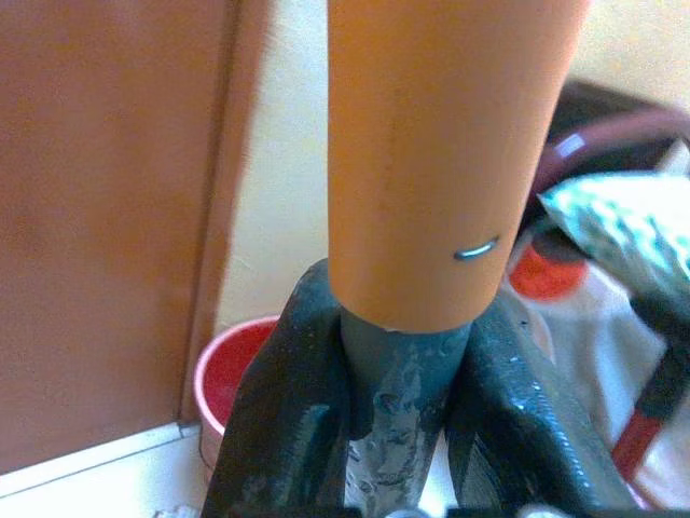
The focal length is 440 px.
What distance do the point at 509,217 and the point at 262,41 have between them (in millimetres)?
521

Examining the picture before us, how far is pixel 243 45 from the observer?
0.50 meters

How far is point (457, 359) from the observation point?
67mm

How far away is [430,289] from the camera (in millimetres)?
58

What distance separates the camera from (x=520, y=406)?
0.06 metres

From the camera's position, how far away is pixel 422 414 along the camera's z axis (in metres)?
0.07

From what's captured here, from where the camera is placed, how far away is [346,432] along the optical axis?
0.07 metres

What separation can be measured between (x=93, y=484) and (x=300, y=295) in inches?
35.96

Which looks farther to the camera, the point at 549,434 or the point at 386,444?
the point at 386,444

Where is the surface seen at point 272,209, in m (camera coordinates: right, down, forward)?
(-0.115, -0.072, 0.664)

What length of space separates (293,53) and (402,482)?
53.7 centimetres

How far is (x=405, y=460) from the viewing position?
0.265ft

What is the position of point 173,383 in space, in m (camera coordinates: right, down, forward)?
(-0.327, 0.234, 0.816)

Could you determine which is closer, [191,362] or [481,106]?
[481,106]

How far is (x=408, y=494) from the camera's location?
0.296ft

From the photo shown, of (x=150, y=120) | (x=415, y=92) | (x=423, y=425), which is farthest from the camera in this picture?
(x=150, y=120)

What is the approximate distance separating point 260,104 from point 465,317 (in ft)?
1.78

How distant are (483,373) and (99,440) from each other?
944 mm

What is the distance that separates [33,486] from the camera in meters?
0.74

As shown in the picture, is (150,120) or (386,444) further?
(150,120)

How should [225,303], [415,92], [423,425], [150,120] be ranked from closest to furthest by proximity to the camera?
[415,92] → [423,425] → [150,120] → [225,303]

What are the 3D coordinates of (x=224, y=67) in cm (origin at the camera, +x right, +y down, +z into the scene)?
(-14.2, -21.8, 50.2)

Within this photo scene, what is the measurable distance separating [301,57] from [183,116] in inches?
6.27
